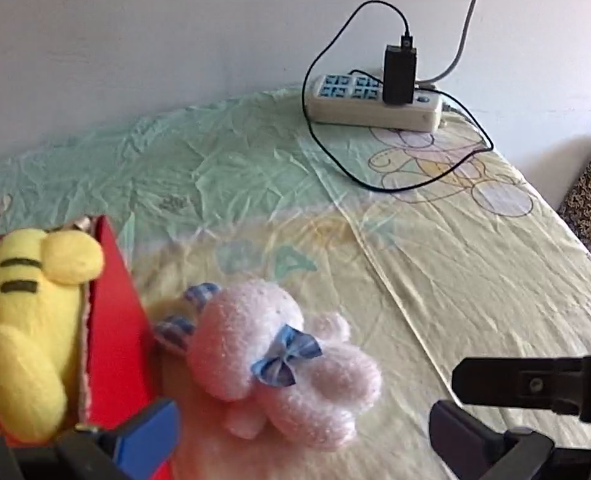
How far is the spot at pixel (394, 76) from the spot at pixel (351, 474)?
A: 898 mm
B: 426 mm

B

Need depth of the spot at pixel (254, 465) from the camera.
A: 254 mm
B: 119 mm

A

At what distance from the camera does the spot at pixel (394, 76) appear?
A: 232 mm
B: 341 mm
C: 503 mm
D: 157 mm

C

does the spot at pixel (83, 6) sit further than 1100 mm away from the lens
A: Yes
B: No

B

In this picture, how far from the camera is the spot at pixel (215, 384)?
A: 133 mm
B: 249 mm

B

